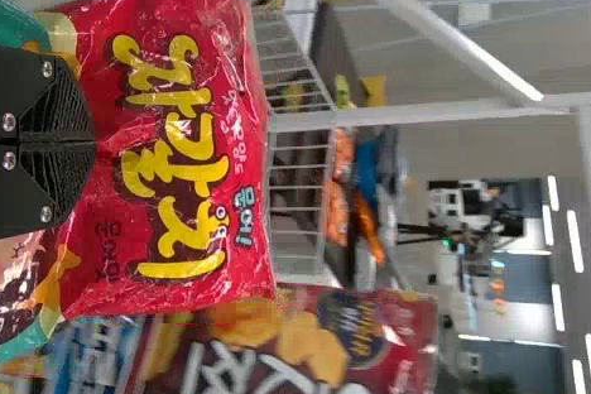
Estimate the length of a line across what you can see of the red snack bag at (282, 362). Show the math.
Actual size ≈ 25.3 cm
Edges: (140, 356), (435, 370)
Size in pixels = √((435 − 140)² + (370 − 356)²) = 295 px
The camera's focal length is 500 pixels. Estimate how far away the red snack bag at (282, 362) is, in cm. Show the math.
Depth = focal length × actual size ÷ size in pixels = 500 × 25.3 ÷ 295 = 42.9 cm
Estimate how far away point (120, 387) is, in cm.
39.6
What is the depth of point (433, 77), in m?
2.029
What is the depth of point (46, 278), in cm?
16.7
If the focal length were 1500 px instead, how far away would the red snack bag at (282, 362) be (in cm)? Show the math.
Depth = focal length × actual size ÷ size in pixels = 1500 × 25.3 ÷ 295 = 128.6 cm
